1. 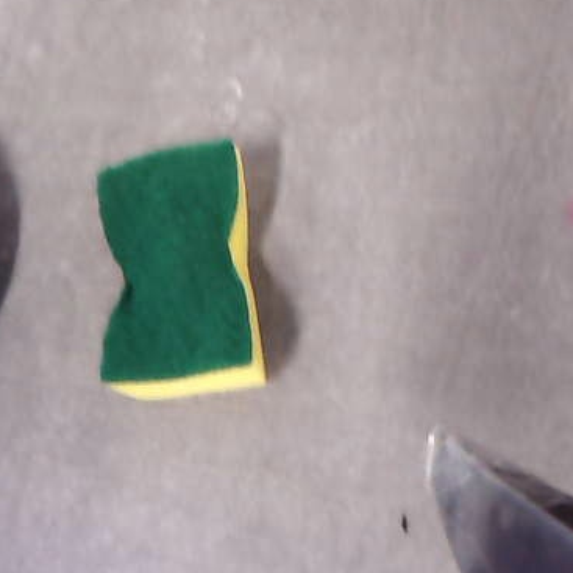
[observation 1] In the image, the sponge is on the left.
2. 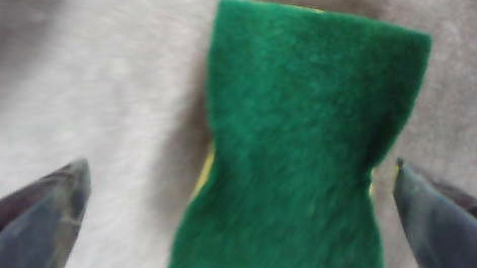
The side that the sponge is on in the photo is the right.
